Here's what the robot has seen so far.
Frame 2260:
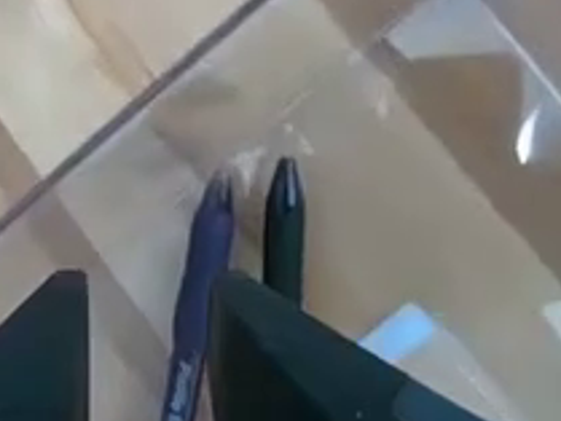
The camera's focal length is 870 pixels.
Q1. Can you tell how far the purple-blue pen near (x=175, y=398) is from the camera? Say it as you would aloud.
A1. twenty-four centimetres

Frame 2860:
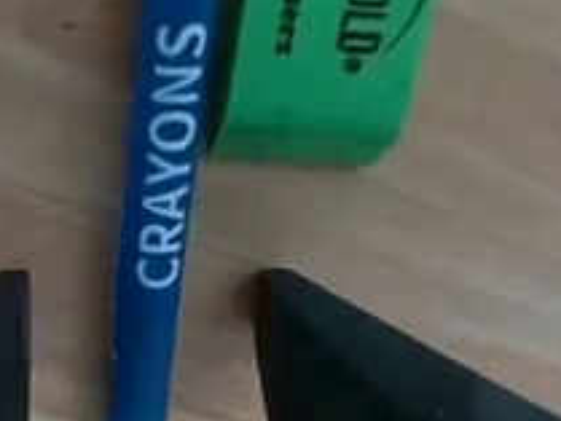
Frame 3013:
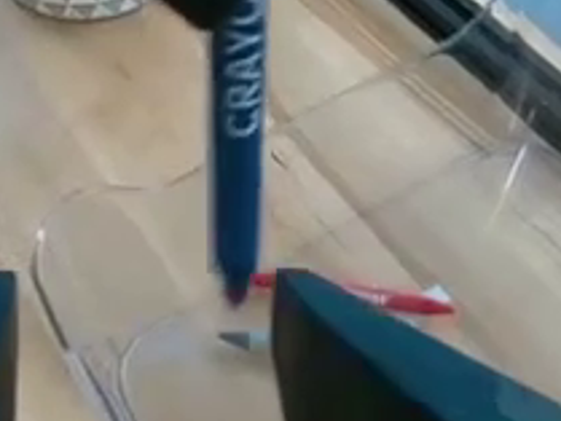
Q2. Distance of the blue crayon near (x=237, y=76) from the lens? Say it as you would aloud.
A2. fourteen centimetres

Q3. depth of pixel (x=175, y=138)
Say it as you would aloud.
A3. forty-five centimetres

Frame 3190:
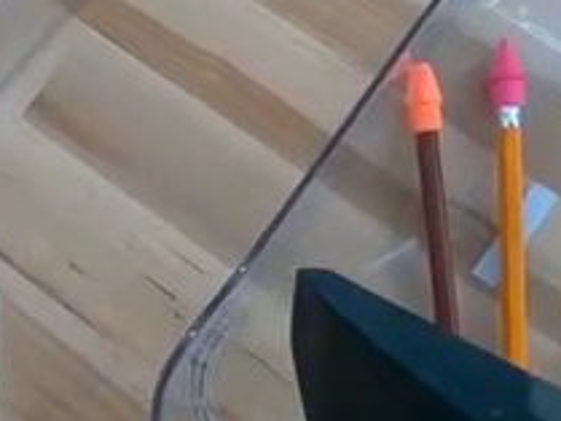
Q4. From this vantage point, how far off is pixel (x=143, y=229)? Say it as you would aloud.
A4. thirty-two centimetres

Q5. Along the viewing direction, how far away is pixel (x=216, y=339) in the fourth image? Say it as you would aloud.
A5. thirty-two centimetres

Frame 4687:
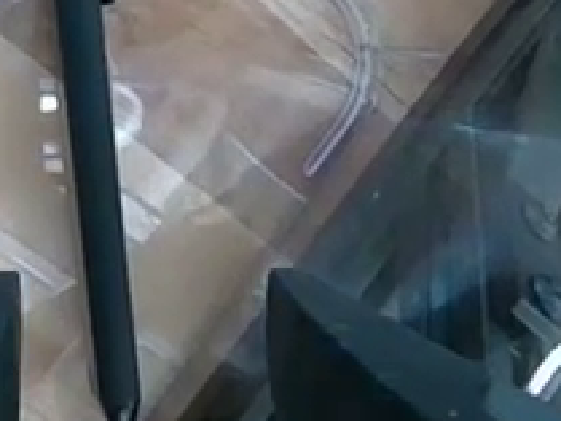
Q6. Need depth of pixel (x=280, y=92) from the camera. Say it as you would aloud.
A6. twenty-two centimetres

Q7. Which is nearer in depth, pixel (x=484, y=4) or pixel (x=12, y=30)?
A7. pixel (x=12, y=30)

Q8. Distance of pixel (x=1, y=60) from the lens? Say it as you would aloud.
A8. nineteen centimetres

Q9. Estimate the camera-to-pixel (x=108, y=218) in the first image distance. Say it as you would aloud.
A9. twenty-four centimetres

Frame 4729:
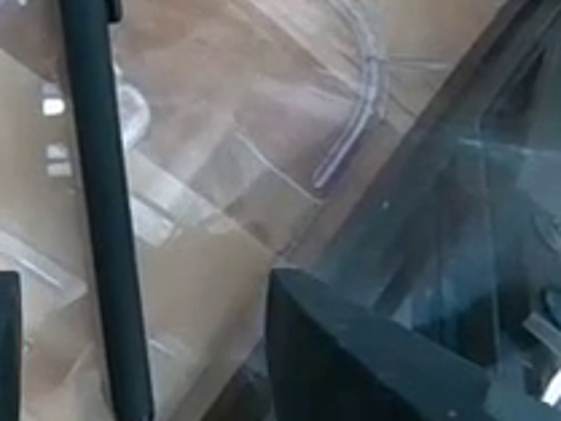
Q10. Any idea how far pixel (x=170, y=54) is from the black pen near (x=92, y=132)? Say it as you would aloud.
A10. three centimetres

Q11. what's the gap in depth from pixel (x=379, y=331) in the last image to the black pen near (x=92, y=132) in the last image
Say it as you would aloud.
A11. ten centimetres

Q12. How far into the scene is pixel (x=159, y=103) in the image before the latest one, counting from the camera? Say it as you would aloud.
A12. twenty-one centimetres

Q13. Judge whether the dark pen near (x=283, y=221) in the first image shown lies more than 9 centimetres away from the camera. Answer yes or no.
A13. yes

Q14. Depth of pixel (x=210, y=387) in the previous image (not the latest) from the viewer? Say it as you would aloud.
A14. twenty-three centimetres

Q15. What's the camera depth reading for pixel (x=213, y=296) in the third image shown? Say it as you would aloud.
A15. forty centimetres

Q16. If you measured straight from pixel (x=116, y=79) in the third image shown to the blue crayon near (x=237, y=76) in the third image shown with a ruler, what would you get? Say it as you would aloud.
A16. thirty-four centimetres

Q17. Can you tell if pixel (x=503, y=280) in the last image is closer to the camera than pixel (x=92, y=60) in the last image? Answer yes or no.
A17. no

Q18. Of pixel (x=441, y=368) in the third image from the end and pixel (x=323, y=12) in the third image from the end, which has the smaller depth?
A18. pixel (x=441, y=368) in the third image from the end

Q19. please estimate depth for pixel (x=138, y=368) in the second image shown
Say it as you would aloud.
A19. eleven centimetres

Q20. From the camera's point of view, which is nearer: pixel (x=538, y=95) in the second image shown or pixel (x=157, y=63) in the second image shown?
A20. pixel (x=157, y=63) in the second image shown

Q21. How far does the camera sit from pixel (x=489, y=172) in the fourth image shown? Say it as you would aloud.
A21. thirty-four centimetres

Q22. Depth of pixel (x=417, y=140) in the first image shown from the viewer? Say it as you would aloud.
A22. twenty-two centimetres

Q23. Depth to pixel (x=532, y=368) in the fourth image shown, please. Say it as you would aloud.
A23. thirty-three centimetres

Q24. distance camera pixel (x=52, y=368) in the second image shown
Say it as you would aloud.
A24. eleven centimetres

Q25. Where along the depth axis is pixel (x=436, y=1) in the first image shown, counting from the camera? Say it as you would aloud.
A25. twenty-two centimetres

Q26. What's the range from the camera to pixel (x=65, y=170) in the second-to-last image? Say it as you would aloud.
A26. twenty centimetres

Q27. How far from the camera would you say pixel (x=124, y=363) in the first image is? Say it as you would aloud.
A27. twenty-four centimetres

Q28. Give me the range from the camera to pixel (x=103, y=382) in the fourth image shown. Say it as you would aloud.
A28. thirty-one centimetres

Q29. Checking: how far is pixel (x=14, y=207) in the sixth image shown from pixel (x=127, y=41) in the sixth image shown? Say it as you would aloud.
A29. five centimetres

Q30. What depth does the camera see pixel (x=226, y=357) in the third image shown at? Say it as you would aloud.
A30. thirty-nine centimetres

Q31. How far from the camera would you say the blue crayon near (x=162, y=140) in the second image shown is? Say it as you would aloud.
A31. nine centimetres

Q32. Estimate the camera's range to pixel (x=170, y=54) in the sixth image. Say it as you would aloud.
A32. twenty centimetres

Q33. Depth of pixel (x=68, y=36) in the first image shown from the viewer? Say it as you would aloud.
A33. twenty-three centimetres

